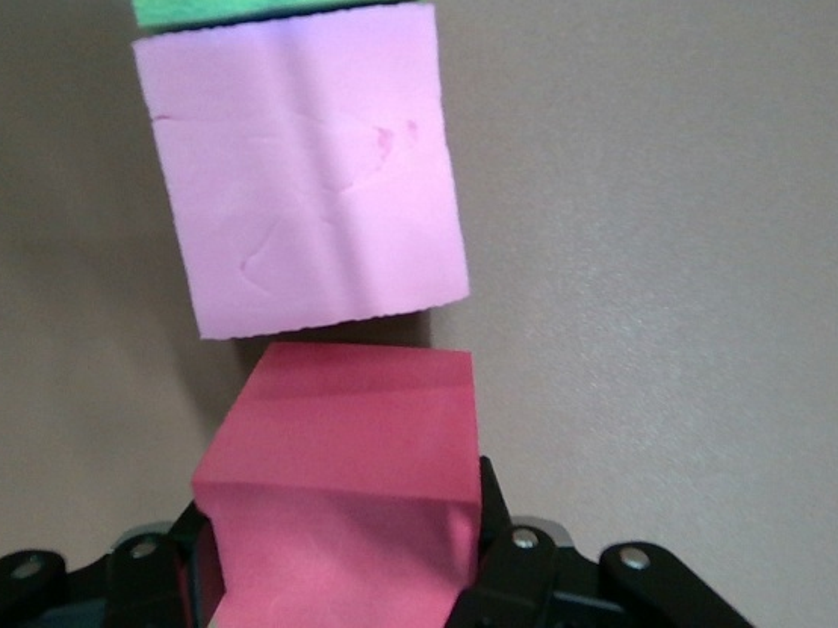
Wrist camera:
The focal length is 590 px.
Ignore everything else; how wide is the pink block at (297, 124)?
2.3 inches
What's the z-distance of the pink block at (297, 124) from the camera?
4.7 inches
